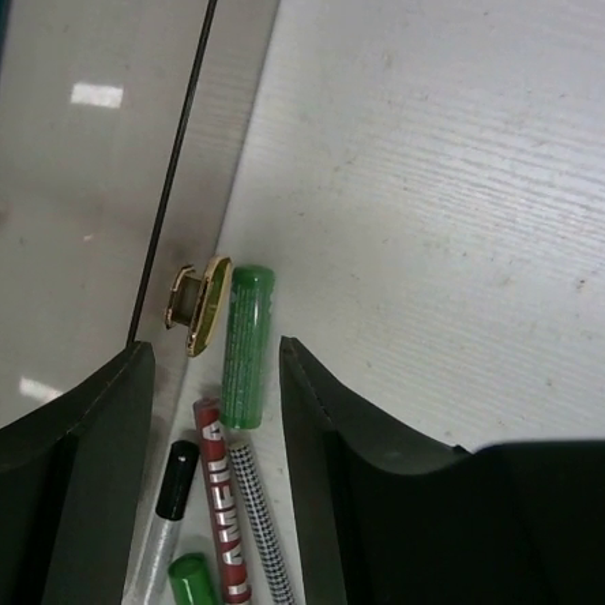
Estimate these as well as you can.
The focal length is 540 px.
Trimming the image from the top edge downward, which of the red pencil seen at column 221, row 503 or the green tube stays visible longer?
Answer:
The red pencil.
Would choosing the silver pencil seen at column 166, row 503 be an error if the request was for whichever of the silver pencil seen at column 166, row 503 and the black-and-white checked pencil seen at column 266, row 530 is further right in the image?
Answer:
Yes.
